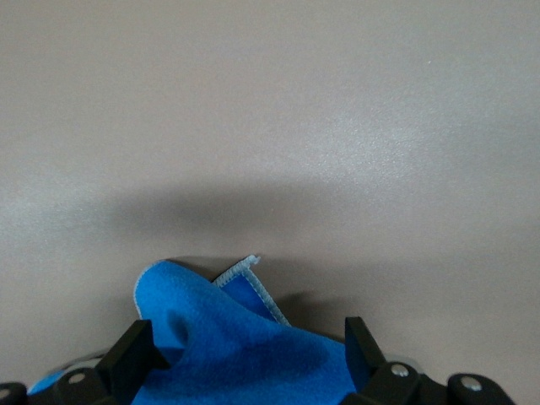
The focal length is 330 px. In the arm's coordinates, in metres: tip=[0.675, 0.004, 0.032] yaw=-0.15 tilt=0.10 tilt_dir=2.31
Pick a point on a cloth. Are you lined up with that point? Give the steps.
Cloth: at (237, 345)
Spot straight below the gripper: (250, 322)
Error right in the image ≈ -0.005 m
Error up in the image ≈ -0.008 m
Image right, in the arm's axes = (cos(yaw), sin(yaw)) = (cos(-0.15), sin(-0.15)) = (0.989, -0.149)
Image up, in the arm's axes = (-sin(yaw), cos(yaw)) = (0.149, 0.989)
Move = error right × image right + error up × image up = -0.005 × (0.989, -0.149) + (-0.008) × (0.149, 0.989) = (-0.006, -0.007) m
Target = tip + move = (0.675, 0.004) + (-0.006, -0.007) = (0.669, -0.003) m
Length of the move = √((-0.006)² + (-0.007)²) = 0.009 m
Lined up (within 0.02 m)? 0.009 < 0.02, so yes
